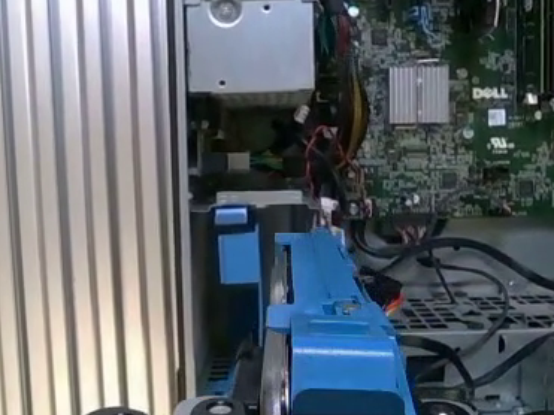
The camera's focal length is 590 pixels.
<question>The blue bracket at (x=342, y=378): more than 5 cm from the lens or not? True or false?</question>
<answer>true</answer>
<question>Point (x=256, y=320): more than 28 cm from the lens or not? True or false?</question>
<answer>true</answer>
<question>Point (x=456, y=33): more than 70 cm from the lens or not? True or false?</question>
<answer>false</answer>
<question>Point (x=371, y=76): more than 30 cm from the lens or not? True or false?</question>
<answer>true</answer>
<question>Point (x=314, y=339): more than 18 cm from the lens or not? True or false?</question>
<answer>false</answer>
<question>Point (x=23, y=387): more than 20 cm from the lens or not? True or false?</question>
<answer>true</answer>
